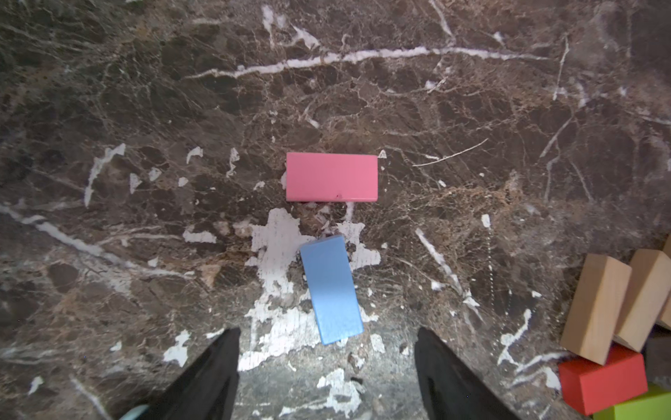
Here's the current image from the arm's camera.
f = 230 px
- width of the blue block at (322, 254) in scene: 2.8 centimetres
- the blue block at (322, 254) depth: 14.9 centimetres
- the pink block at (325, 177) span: 5.9 centimetres
